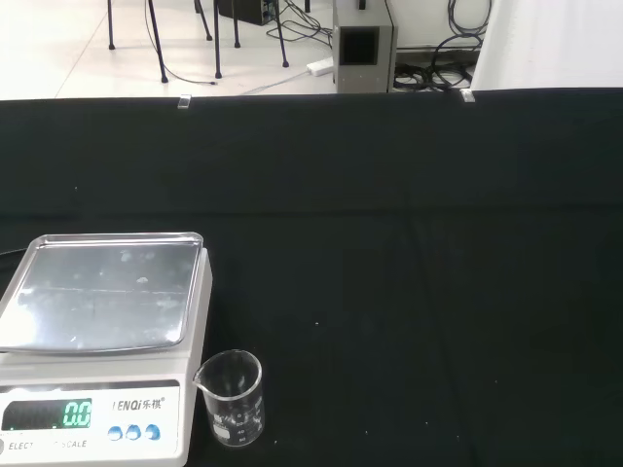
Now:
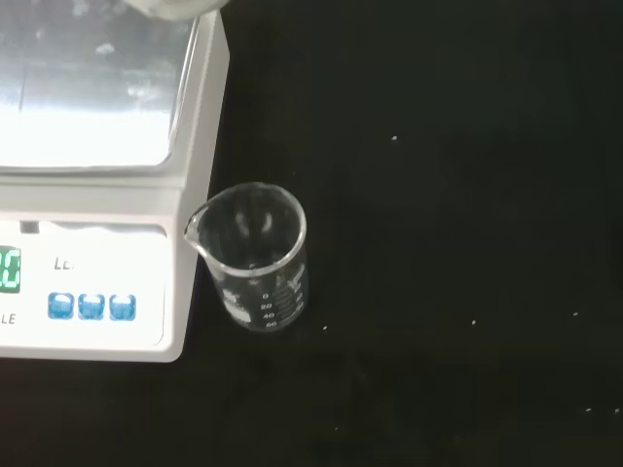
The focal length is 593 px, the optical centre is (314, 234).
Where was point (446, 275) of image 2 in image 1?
[350, 405]
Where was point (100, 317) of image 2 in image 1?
[139, 439]
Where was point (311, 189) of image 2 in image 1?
[266, 357]
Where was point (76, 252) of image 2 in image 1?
[125, 399]
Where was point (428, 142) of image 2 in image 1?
[338, 324]
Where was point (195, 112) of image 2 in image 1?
[195, 313]
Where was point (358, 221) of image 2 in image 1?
[296, 375]
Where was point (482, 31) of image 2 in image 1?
[369, 256]
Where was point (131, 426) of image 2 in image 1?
out of view
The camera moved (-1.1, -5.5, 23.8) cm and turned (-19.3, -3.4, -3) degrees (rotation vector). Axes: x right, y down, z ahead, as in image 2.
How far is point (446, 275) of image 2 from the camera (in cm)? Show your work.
Match in image 1: (350, 405)
Lens distortion: small
With the camera's turn undone = (350, 405) rotated by (19.3, 3.4, 3) degrees = (380, 204)
Parallax in y = 204 − 275 = -71 px
Pixels from centre = 204 − 234 = -30 px
Depth = (focal length × move down − pixels from centre × move ahead) ÷ parallax = (593 × (-5.5) − (-30) × 23.8) ÷ (-71) = (-3261.5 − (-714)) ÷ (-71) = -2547.5 ÷ (-71) = 35.9 cm
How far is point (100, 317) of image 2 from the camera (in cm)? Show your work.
Match in image 1: (139, 439)
Lens distortion: small
With the camera's turn undone = (139, 439) rotated by (19.3, 3.4, 3) degrees = (180, 222)
Parallax in y = 222 − 317 = -95 px
Pixels from centre = 222 − 234 = -12 px
Depth = (focal length × move down − pixels from centre × move ahead) ÷ parallax = (593 × (-5.5) − (-12) × 23.8) ÷ (-95) = (-3261.5 − (-285.6)) ÷ (-95) = -2975.9 ÷ (-95) = 31.3 cm
